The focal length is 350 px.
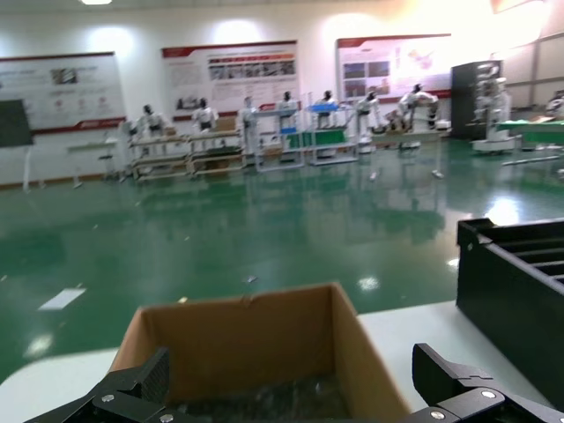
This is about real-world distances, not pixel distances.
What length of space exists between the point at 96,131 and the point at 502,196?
6822 millimetres

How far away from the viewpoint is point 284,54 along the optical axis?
7.297 m

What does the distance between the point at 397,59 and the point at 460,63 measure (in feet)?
4.673

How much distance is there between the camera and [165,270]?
286.4cm

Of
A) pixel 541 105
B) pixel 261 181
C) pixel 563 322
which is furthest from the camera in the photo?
pixel 541 105

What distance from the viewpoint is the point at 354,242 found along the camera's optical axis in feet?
9.826

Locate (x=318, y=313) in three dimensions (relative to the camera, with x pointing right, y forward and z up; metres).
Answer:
(0.049, 0.438, -0.131)

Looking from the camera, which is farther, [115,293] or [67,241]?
[67,241]

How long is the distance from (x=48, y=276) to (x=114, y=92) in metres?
4.846

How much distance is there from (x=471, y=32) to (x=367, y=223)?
6453 millimetres

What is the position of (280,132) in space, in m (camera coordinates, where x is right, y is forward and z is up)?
(0.020, 6.754, 1.505)

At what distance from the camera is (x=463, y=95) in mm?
6950

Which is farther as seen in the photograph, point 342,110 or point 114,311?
point 342,110

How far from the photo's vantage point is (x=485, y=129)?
6.318 meters

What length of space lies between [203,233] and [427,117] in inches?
128.87

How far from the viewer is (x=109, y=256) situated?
322.8cm

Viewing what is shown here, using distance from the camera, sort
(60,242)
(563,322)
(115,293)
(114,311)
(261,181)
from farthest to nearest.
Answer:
(261,181) → (60,242) → (115,293) → (114,311) → (563,322)

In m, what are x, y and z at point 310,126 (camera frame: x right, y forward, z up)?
(0.609, 6.815, 1.641)

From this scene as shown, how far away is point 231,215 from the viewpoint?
13.389ft

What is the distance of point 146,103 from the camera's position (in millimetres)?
7001

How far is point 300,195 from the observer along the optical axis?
183.58 inches

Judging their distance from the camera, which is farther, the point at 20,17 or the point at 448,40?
the point at 448,40

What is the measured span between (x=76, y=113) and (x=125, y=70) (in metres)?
1.245
